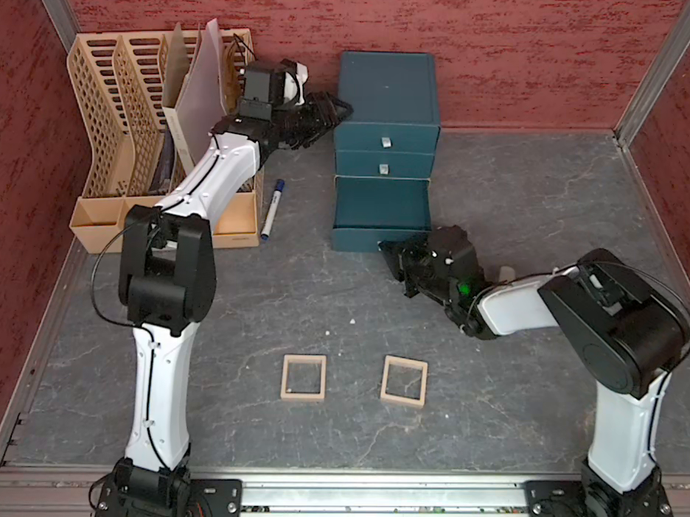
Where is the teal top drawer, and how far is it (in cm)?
(417, 138), 96.2 cm
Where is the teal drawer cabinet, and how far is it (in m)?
(392, 131), 0.963 m
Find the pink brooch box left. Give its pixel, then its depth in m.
(302, 376), 0.880 m
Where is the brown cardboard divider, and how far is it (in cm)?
(174, 46), 99.5 cm
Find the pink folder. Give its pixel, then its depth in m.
(203, 96), 0.945 m
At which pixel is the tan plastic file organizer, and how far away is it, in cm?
(119, 77), 99.1 cm
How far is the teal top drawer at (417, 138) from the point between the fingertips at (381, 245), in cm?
20.7
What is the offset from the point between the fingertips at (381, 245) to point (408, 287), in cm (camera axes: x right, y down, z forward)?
4.0, 6.2, -7.5
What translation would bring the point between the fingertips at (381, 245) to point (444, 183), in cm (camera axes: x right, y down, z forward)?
14.5, -11.3, 16.4
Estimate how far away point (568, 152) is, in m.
1.203
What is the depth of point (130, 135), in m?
1.050
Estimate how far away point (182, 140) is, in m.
0.887
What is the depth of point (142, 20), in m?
1.045
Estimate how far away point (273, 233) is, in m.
1.048
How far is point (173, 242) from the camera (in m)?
0.620
